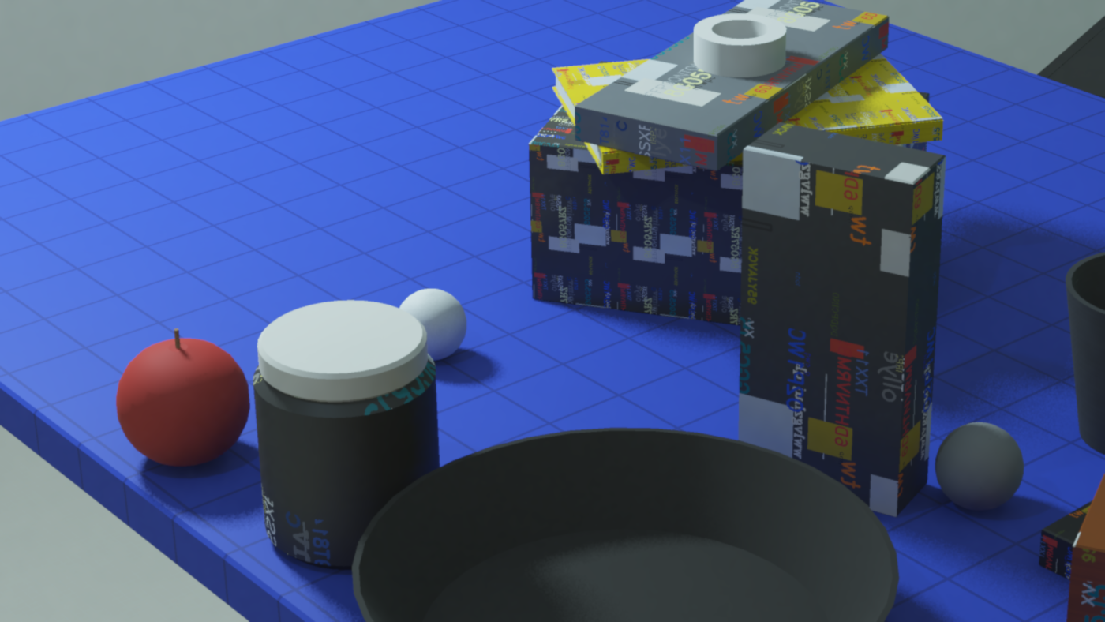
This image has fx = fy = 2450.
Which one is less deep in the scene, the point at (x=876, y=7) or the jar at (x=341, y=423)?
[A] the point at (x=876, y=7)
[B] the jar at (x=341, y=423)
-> B
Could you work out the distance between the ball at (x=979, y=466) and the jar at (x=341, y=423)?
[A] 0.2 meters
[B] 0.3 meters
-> B
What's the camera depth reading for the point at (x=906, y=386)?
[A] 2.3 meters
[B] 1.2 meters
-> B
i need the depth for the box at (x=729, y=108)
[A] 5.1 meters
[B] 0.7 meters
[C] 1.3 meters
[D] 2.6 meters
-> C
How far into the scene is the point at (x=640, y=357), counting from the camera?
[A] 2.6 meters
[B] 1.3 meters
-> B
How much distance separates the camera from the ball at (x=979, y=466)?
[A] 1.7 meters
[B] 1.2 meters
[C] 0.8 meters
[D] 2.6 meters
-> B
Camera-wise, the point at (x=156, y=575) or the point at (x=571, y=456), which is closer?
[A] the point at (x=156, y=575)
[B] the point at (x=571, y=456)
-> B
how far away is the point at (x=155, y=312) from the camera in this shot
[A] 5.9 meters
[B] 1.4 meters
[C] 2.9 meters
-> B
